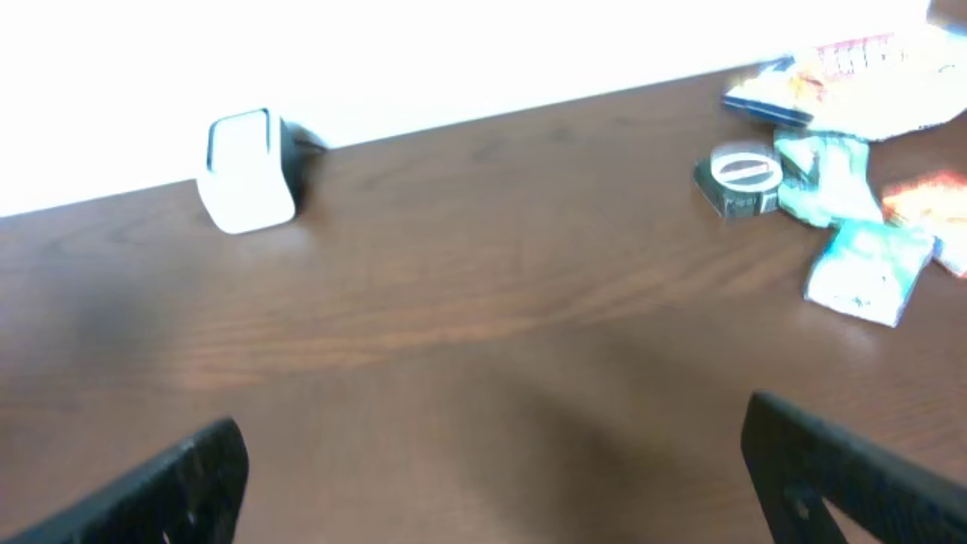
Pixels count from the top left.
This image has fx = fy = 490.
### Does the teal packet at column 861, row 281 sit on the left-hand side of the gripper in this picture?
nope

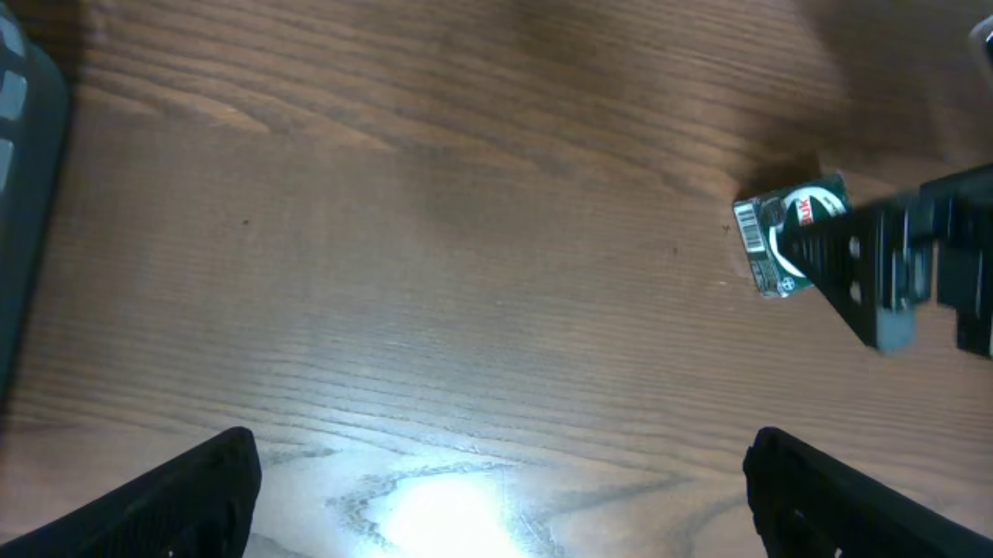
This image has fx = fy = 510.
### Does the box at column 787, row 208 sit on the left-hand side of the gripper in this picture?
nope

